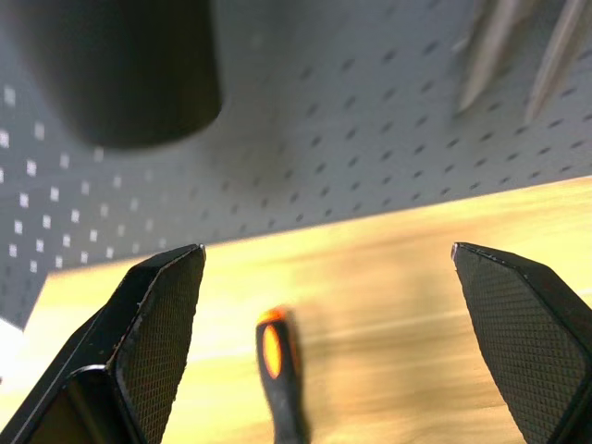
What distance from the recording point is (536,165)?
31.4 centimetres

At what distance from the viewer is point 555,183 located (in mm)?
306

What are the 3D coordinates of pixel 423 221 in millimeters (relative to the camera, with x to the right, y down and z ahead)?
(107, -2, 303)

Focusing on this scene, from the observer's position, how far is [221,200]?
316 millimetres

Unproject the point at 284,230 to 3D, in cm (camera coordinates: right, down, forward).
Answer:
(-0.9, 0.6, 32.1)

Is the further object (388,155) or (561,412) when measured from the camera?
(388,155)

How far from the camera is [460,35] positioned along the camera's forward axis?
21.8 cm

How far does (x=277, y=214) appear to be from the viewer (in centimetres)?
33.3

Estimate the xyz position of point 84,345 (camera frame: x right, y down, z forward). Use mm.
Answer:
(-35, 20, 61)

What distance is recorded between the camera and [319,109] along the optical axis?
253 mm

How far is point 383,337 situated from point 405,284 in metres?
0.04

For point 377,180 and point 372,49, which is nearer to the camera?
point 372,49

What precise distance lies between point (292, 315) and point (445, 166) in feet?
0.58

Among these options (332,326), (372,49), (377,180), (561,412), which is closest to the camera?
(561,412)

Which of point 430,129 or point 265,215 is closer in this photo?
point 430,129

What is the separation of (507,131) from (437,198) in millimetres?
76

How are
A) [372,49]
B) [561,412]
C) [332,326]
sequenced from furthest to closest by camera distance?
[332,326] → [372,49] → [561,412]

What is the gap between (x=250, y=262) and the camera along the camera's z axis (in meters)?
0.30

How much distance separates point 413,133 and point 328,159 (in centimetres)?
6.7

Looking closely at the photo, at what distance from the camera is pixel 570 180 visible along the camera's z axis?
306 mm

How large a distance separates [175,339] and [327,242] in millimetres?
234

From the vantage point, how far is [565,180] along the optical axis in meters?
0.31

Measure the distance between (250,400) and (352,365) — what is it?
7.1 cm
